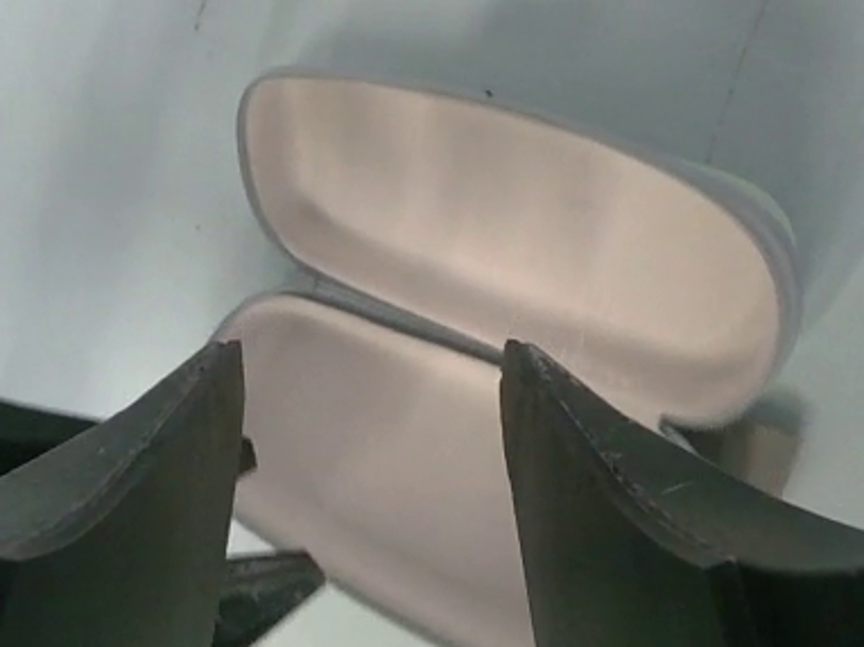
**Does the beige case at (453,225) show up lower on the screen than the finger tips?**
No.

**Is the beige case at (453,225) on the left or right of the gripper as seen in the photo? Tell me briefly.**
My answer: right.

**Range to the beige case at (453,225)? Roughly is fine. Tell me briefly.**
Maybe 291 mm.

